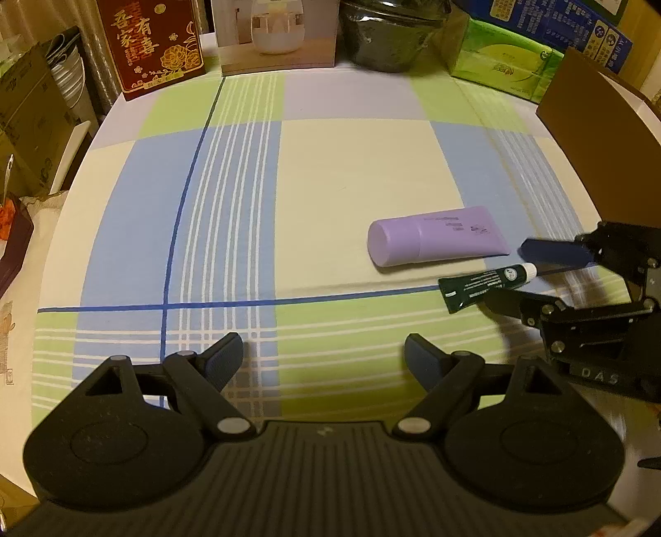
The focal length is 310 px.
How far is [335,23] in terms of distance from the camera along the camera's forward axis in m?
0.258

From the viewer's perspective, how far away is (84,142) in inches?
31.25

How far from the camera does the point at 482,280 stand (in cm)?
19.0

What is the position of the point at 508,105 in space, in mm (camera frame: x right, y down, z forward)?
(239, -208, 312)

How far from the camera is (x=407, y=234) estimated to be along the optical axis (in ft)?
0.575

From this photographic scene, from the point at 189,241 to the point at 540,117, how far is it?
437 mm

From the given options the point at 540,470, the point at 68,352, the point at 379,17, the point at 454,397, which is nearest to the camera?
the point at 540,470

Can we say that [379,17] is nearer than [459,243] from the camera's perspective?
No

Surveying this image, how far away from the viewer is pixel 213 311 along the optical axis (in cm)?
17.7

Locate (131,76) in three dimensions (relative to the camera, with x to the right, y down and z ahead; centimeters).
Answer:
(-21.9, -21.2, 24.9)

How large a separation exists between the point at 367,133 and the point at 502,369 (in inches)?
9.00

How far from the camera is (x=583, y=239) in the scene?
0.155 meters

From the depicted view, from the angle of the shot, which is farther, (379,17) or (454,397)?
(379,17)

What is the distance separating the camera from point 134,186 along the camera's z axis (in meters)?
0.217

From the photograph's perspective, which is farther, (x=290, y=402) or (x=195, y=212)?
(x=195, y=212)

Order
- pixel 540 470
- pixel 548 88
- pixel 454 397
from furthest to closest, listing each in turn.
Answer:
pixel 548 88 → pixel 454 397 → pixel 540 470

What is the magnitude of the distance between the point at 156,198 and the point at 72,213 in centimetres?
9.2

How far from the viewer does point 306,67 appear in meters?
0.306

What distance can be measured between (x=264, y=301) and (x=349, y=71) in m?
0.286

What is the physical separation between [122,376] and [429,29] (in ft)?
1.250

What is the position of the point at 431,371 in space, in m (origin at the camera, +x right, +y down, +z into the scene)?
(0.041, 0.042, 0.110)

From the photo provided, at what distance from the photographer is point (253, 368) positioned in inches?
6.46

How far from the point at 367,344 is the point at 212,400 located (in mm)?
117
